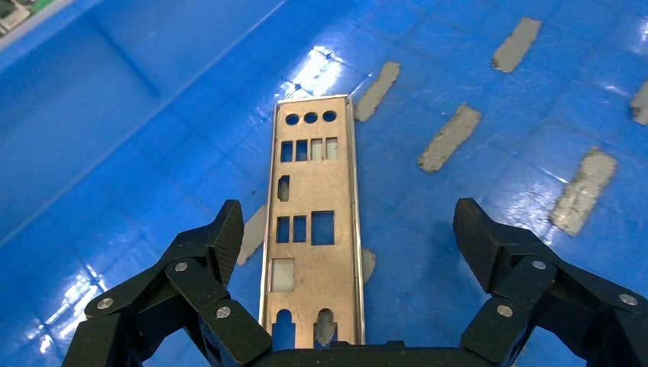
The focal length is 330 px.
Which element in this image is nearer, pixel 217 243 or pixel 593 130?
pixel 217 243

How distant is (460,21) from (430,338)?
219 mm

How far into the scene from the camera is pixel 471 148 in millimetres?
202

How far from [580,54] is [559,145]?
0.236ft

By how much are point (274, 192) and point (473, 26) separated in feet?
0.614

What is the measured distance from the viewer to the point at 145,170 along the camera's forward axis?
23.9cm

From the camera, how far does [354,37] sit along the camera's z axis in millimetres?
256

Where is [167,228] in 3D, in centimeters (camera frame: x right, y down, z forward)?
(-10.2, 2.6, 21.6)

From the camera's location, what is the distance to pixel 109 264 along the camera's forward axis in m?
0.212

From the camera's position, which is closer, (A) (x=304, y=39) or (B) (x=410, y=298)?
(B) (x=410, y=298)

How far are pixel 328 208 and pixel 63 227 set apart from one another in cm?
19.1

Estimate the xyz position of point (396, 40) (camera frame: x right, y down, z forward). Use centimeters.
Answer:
(5.3, -11.0, 24.8)

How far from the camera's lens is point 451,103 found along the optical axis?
0.714ft

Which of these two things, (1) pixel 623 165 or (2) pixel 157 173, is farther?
(2) pixel 157 173

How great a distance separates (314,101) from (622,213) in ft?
0.621

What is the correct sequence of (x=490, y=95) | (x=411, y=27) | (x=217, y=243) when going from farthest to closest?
(x=411, y=27), (x=490, y=95), (x=217, y=243)

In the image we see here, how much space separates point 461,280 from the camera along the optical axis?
0.565ft

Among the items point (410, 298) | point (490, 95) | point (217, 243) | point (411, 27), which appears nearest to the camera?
point (217, 243)

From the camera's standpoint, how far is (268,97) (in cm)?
24.6

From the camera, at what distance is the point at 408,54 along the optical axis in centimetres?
24.1

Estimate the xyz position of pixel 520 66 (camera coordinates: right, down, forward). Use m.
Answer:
(0.130, -0.081, 0.220)

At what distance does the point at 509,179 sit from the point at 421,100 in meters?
0.075

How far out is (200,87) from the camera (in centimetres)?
26.3
